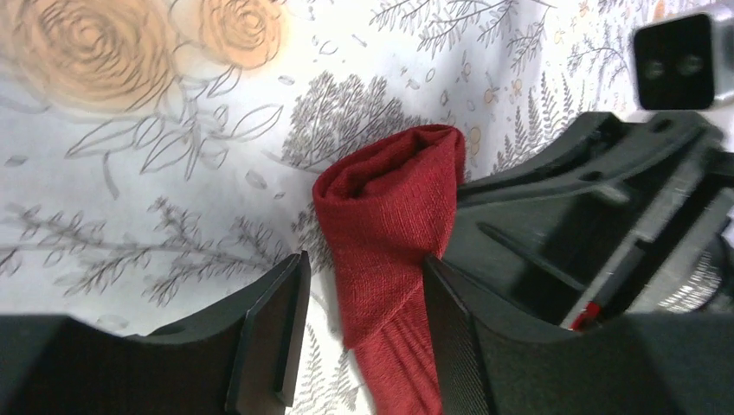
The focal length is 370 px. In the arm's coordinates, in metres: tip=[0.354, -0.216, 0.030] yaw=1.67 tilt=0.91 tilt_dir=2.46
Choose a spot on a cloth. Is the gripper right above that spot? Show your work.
Cloth: at (386, 190)
Spot straight below the gripper: (363, 258)
Gap right in the image ~ 0.004 m
Gap up in the image ~ 0.028 m
Image right, in the arm's axes = (cos(yaw), sin(yaw)) = (cos(1.67), sin(1.67)) = (-0.099, 0.995)
Image up, in the arm's axes = (-sin(yaw), cos(yaw)) = (-0.995, -0.099)
Move = gap right * image right + gap up * image up = 0.004 * (-0.099, 0.995) + 0.028 * (-0.995, -0.099) = (-0.028, 0.001) m
Goal = tip + move = (0.354, -0.216) + (-0.028, 0.001) = (0.326, -0.215) m
Distance to move = sqrt((-0.028)**2 + 0.001**2) = 0.028 m
Lined up (within 0.02 m)? 0.028 >= 0.02, so no
